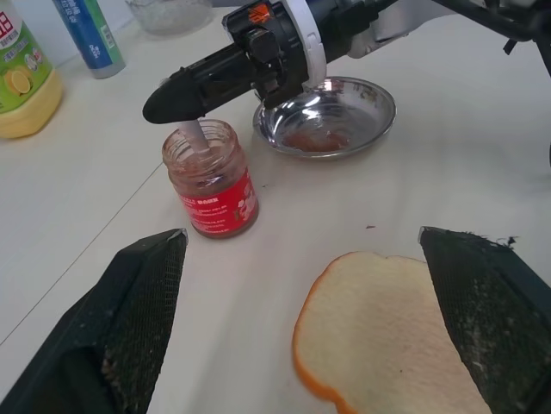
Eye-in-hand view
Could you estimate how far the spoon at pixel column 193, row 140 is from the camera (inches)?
8.9 inches

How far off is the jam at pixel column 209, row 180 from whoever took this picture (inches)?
8.9 inches

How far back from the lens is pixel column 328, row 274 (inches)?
8.6 inches

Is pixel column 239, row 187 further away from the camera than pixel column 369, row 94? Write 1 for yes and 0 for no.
0

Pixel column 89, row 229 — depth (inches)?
11.9 inches

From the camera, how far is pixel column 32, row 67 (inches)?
17.1 inches

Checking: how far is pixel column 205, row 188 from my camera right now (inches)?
9.0 inches

